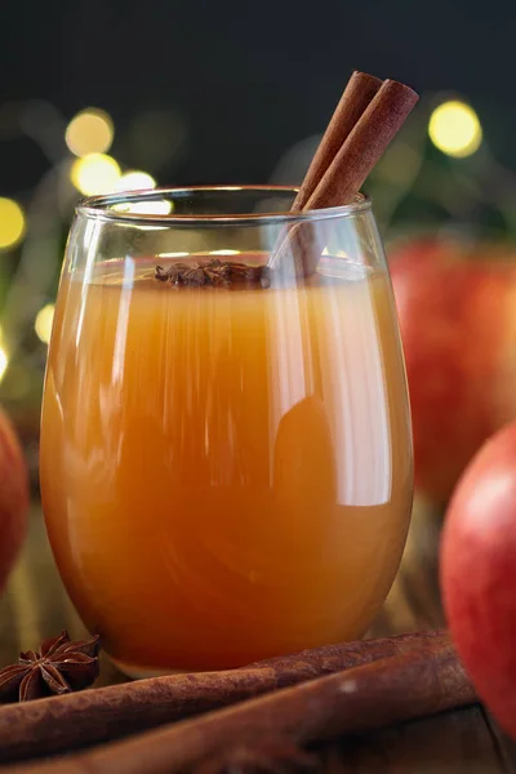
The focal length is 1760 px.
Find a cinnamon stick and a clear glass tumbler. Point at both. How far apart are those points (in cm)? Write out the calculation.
Cinnamon stick: at (343, 164), depth ≈ 42.5 cm
Clear glass tumbler: at (223, 427), depth ≈ 40.3 cm
Gap in the image plane ≈ 6.9 cm
Depth gap = 42.5 - 40.3 = 2.2 cm
Total distance = √(gap in the image plane² + depth gap²) = √(6.9² + 2.2²) = 7.2 cm
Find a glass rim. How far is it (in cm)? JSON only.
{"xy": [227, 219], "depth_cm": 40.2}
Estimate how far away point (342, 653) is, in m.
0.408
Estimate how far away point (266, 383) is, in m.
0.405
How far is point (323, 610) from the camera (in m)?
0.419
